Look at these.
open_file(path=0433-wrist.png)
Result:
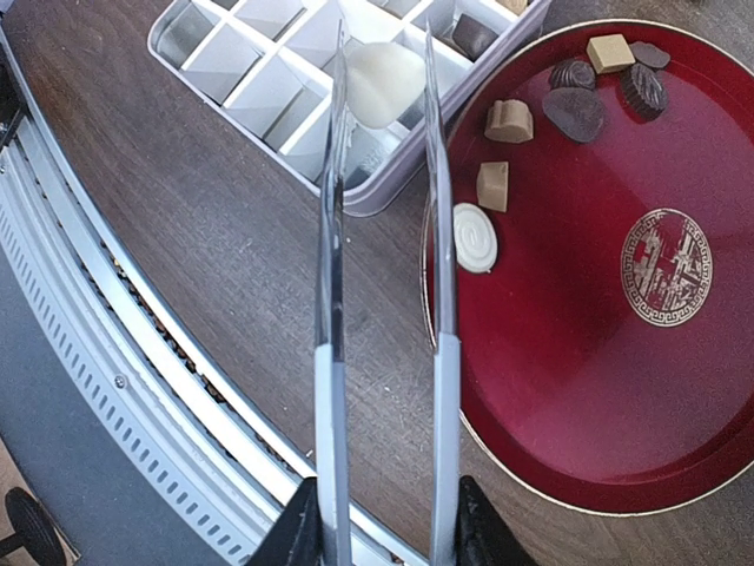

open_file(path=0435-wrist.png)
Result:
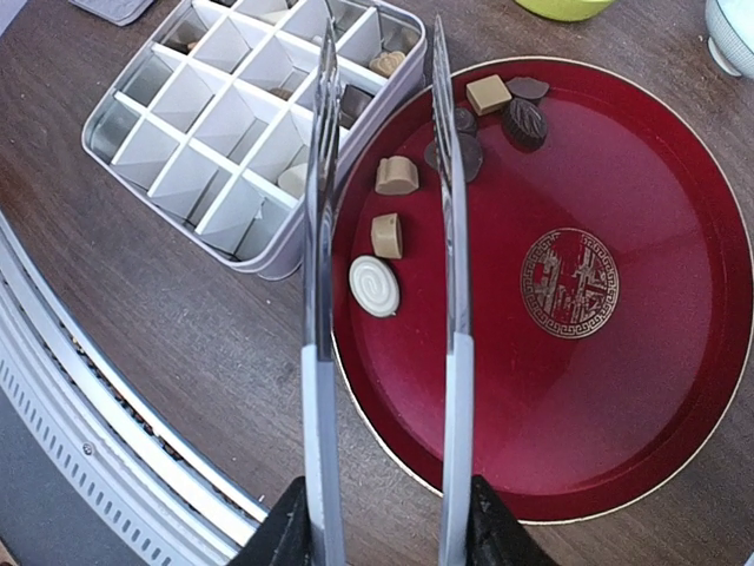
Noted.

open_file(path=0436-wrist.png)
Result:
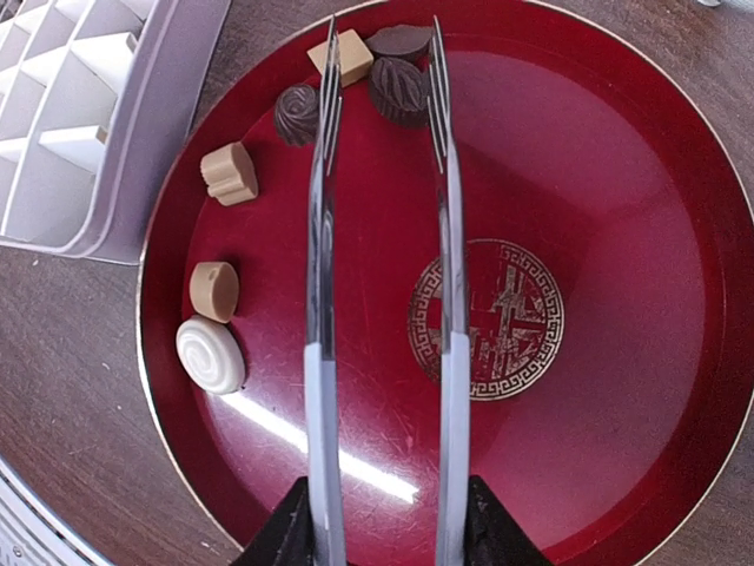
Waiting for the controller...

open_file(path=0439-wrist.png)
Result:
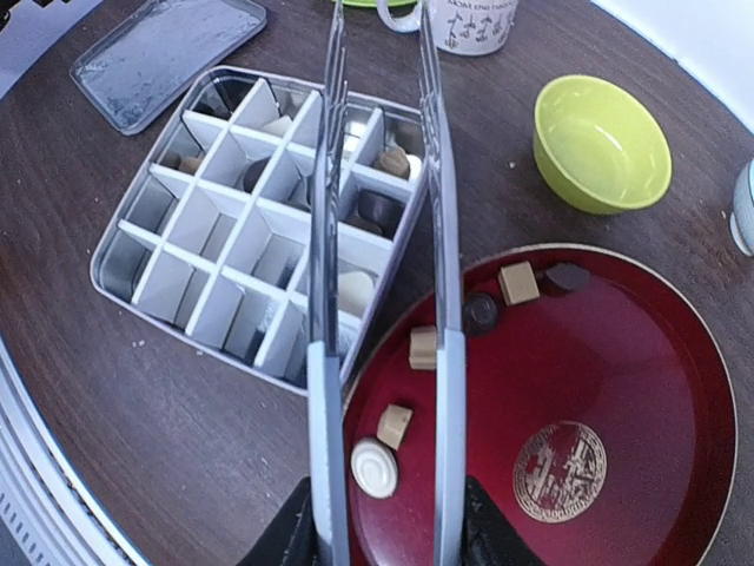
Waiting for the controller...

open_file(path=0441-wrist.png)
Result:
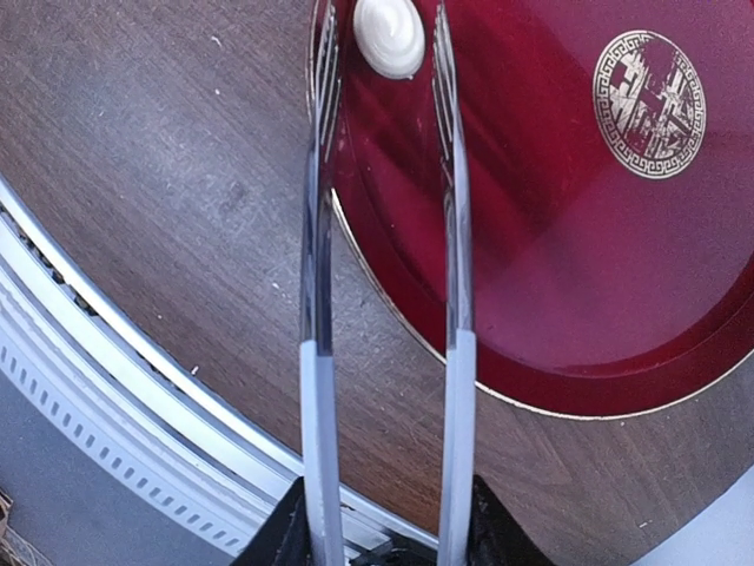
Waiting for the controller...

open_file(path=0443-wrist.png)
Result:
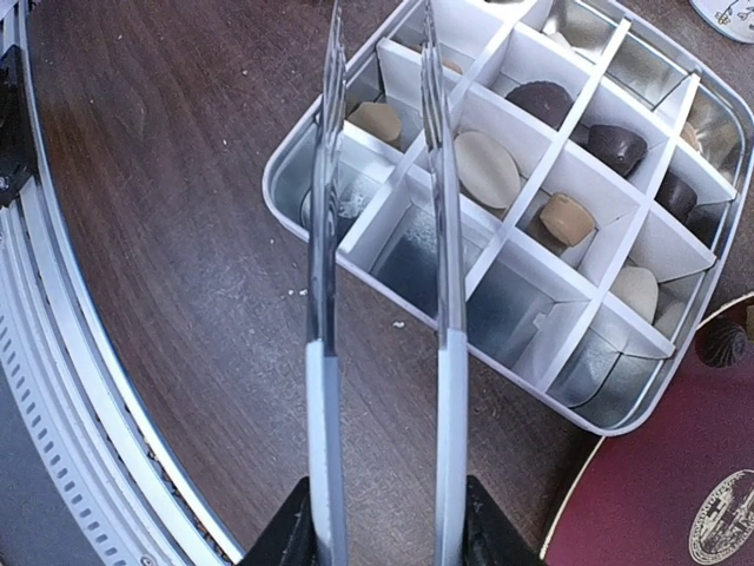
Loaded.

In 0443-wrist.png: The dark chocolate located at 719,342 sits 20cm from the gripper's fingertips.
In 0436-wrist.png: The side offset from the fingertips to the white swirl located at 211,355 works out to 8cm to the left.
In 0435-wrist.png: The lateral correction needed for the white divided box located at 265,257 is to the left.
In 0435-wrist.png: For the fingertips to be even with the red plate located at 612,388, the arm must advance 12cm.
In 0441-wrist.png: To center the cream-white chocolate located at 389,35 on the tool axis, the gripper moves 0cm to the right and 12cm up.
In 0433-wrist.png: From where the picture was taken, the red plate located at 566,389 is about 21cm away.
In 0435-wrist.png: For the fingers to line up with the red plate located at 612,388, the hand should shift 15cm to the right.
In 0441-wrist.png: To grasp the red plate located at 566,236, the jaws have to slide right.
